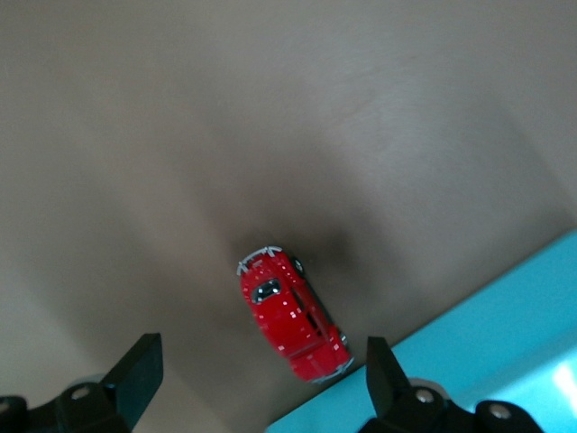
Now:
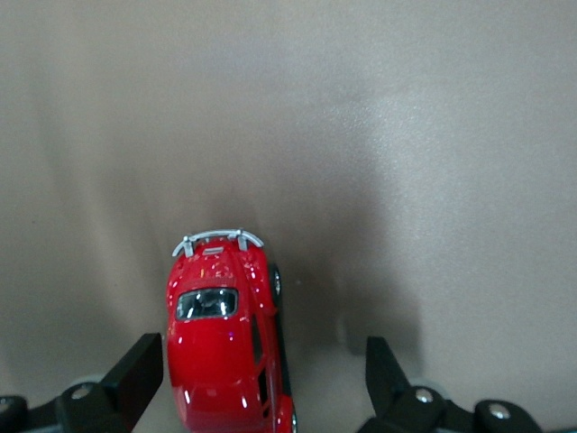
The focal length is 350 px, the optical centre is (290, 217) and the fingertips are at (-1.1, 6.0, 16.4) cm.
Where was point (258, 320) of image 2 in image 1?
[295, 289]
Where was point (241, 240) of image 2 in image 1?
[269, 251]
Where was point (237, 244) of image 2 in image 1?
[268, 254]
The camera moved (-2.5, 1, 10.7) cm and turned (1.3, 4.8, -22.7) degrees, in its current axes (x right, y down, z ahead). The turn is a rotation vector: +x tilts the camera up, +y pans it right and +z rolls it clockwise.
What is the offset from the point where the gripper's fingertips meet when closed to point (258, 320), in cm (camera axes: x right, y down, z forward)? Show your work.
Match in image 1: (295, 289)
Lens distortion: small
Without the rotation = (295, 289) rotated by (-1.3, -4.8, 22.7) degrees = (236, 288)
Shift in y = 288 - 320 = -32 px
Pixels from centre = 288 - 217 = 71 px
Depth = (focal length * move down - pixels from centre * move ahead) / shift = (350 * 1 - 71 * 10.7) / (-32) = (350 - 759.7) / (-32) = -409.7 / (-32) = 12.8 cm
Right of the camera = (x - centre x) * depth / focal length = (258 - 290) * 12.8 / 350 = -1.2 cm
Down from the camera = (y - centre y) * depth / focal length = (320 - 217) * 12.8 / 350 = 3.8 cm
Offset = (right, down, depth) - fingertips = (-1.2, 3.8, 12.8) - (-1.1, 6.0, 16.4) = (-0.1, -2.2, -3.6) cm
Between the fingers? no
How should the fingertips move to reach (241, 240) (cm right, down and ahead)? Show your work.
Match in image 1: (269, 251)
Lens distortion: small
Without the rotation = (269, 251) rotated by (-1.3, -4.8, 22.7) degrees = (227, 243)
Shift in x = 227 - 241 = -14 px
Pixels from centre = 227 - 290 = -63 px
Depth = (focal length * move right - pixels from centre * move ahead) / shift = (350 * (-2.5) - (-63) * 10.7) / (-14) = (-875 - (-674.1)) / (-14) = -200.9 / (-14) = 14.3 cm
Right of the camera = (x - centre x) * depth / focal length = (241 - 290) * 14.3 / 350 = -2.0 cm
Down from the camera = (y - centre y) * depth / focal length = (240 - 217) * 14.3 / 350 = 0.9 cm
Offset = (right, down, depth) - fingertips = (-2.0, 0.9, 14.3) - (-1.1, 6.0, 16.4) = (-0.9, -5.1, -2.1) cm
Between the fingers? no
